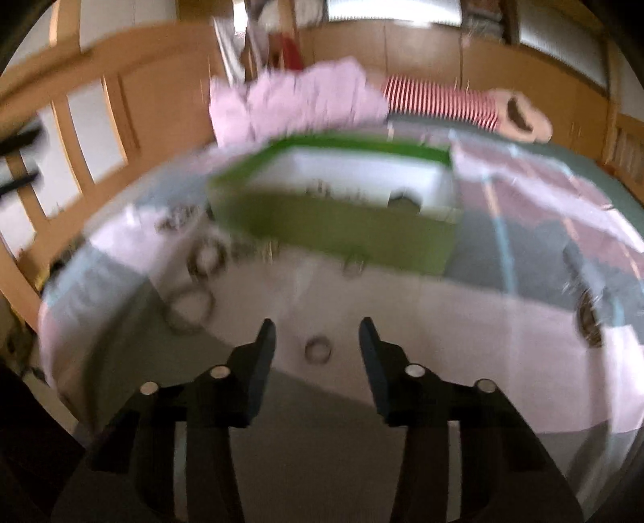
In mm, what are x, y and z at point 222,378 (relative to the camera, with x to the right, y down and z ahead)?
(-32, 39, 72)

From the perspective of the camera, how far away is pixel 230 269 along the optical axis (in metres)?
0.26

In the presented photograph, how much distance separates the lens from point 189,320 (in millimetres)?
209

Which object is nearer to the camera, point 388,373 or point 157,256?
point 388,373

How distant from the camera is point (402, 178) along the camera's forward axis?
1.169ft

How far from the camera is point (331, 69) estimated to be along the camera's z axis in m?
0.66

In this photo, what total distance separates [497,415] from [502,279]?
211 mm

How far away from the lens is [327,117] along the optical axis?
1.996ft

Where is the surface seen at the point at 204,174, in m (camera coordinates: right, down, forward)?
(-0.253, -0.194, 0.486)

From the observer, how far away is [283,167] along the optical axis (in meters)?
0.40

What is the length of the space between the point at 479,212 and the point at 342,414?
318 mm

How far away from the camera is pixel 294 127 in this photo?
0.60 m

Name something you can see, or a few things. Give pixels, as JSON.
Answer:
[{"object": "small ring", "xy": [317, 348]}]

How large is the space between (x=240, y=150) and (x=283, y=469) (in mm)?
647

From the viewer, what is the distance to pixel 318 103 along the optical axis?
0.59 meters

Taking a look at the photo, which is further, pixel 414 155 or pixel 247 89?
pixel 247 89

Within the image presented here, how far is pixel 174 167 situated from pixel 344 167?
0.48 meters

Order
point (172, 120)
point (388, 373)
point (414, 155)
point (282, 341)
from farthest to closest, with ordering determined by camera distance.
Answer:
point (172, 120) → point (414, 155) → point (282, 341) → point (388, 373)
